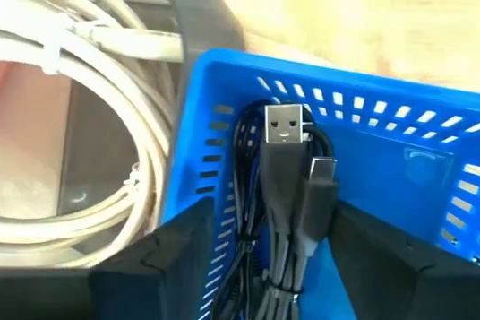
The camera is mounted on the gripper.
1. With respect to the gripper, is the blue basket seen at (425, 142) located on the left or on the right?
Should be right.
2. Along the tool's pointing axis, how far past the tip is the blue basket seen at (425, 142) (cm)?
2.1cm in the pointing direction.
